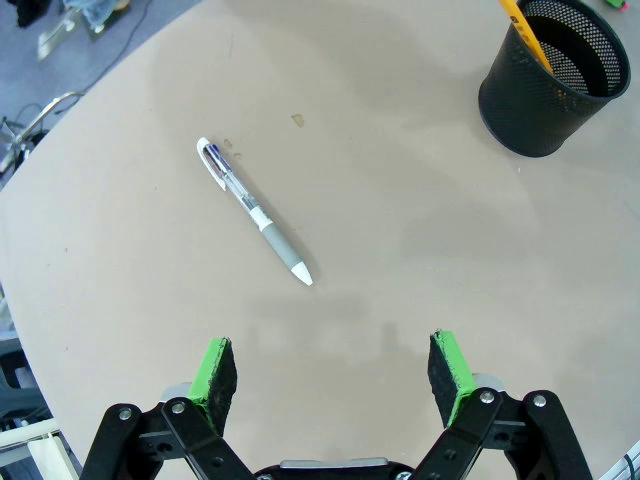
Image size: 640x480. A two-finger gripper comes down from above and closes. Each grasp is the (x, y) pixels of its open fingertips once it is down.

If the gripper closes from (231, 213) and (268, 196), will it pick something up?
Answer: Yes

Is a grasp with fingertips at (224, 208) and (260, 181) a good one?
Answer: Yes

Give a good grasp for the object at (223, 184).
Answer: [[235, 219], [269, 191]]

